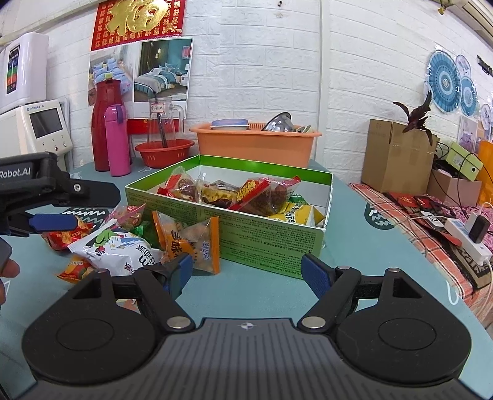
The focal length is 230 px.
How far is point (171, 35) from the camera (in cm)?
57.1
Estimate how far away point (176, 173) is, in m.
0.320
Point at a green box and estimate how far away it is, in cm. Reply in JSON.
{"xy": [271, 237], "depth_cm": 23.1}
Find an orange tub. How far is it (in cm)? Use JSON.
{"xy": [256, 145], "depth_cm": 50.0}
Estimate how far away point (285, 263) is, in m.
0.238
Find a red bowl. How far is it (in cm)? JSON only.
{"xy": [165, 152], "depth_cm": 58.5}
